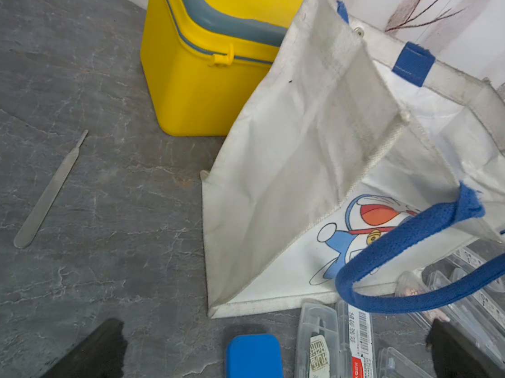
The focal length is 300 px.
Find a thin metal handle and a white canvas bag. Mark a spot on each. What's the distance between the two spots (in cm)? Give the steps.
Thin metal handle: pixel (51, 189), depth: about 26.5 cm
White canvas bag: pixel (304, 157), depth: about 21.0 cm
Offset in the image plane: about 21.9 cm
Depth offset = 26.5 - 21.0 = 5.5 cm
Total distance = sqrt(offset in the image plane^2 + depth offset^2) = sqrt(21.9^2 + 5.5^2) = 22.6 cm
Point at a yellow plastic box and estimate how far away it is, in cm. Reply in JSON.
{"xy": [211, 50], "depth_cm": 27.9}
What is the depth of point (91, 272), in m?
0.247
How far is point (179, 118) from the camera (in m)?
0.339
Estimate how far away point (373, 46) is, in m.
0.342
